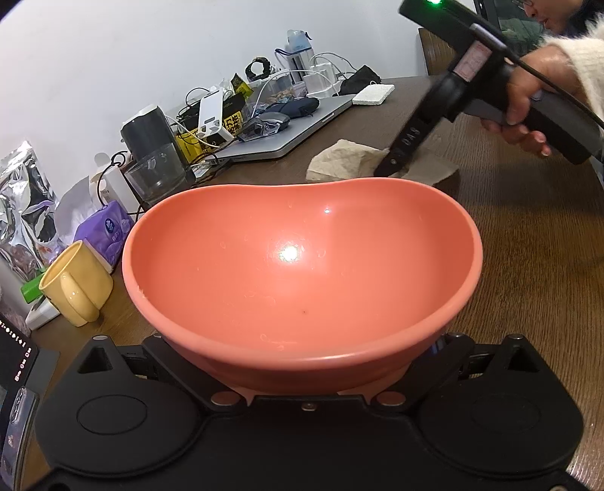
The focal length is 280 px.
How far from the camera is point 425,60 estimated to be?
1119mm

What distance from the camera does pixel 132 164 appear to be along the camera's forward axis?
1.438 ft

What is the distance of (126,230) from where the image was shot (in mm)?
422

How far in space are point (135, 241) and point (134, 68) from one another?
67.7 cm

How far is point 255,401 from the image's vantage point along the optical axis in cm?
6.0

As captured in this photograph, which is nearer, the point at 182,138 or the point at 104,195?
the point at 104,195

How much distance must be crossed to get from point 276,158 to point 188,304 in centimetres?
37.5

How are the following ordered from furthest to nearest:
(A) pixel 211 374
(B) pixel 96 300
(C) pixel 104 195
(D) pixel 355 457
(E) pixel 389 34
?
(E) pixel 389 34 → (C) pixel 104 195 → (B) pixel 96 300 → (A) pixel 211 374 → (D) pixel 355 457

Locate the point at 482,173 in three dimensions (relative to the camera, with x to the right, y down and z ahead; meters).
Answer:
(0.183, -0.082, 0.252)

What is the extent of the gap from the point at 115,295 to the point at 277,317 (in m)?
0.292

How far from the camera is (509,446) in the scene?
0.035 m

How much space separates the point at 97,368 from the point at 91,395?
2.9 cm

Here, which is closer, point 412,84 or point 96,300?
point 96,300

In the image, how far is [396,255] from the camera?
13.3 centimetres

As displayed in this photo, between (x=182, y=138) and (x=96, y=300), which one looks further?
(x=182, y=138)

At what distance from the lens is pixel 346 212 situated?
15.1 centimetres

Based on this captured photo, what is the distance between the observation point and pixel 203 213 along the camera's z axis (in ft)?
0.453

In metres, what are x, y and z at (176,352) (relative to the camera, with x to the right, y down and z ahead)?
(-0.043, 0.033, 0.079)

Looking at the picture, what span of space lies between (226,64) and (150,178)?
547 millimetres

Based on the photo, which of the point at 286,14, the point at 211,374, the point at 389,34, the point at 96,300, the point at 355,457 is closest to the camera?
the point at 355,457

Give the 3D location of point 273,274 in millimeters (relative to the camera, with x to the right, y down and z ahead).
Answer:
(-20, 13, 149)

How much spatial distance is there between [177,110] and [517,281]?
74.8 centimetres

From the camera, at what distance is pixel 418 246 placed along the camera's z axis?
12.5 cm
